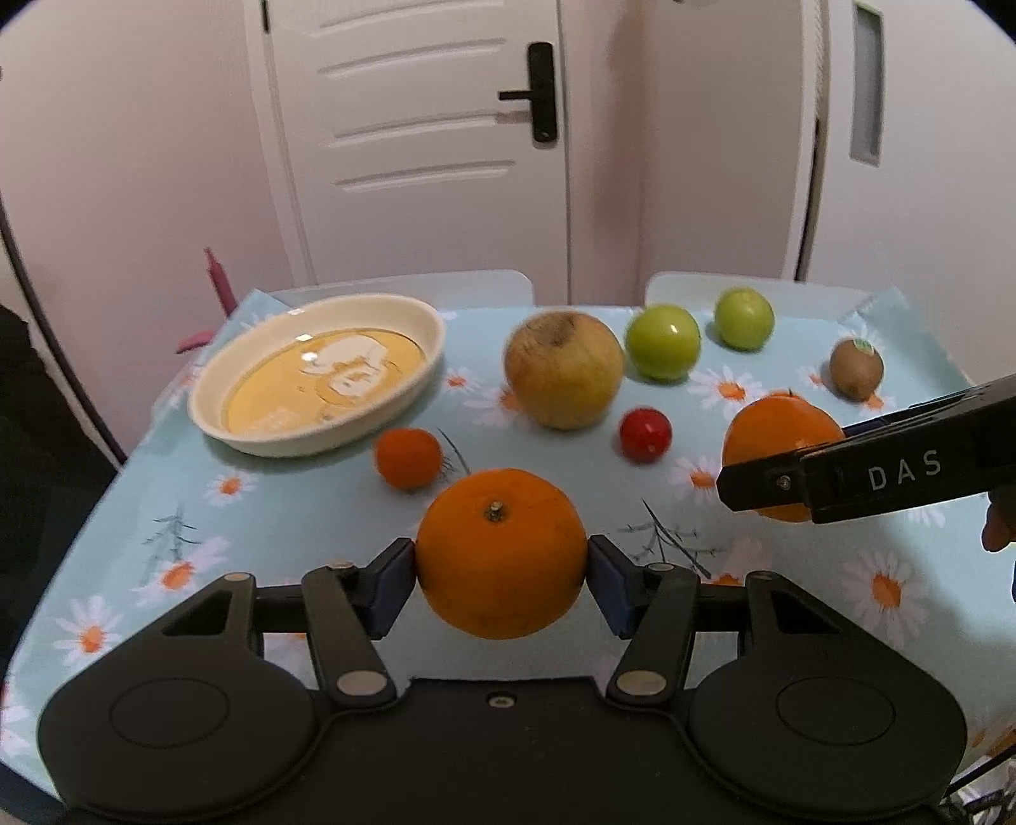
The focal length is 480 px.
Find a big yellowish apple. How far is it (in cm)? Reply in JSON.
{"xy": [562, 359], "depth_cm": 25.7}
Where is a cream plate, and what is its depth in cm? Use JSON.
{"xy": [329, 370], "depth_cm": 35.8}
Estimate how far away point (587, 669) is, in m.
0.178
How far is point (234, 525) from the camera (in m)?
0.248
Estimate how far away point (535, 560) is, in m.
0.129
